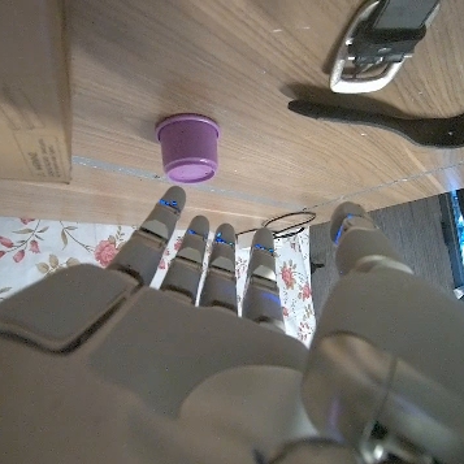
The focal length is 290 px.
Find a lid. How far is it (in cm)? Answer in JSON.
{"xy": [189, 147], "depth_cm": 26.1}
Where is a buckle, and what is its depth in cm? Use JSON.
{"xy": [380, 38], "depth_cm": 19.2}
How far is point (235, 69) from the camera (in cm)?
21.5
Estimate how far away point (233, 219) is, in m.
0.69
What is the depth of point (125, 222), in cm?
60.9
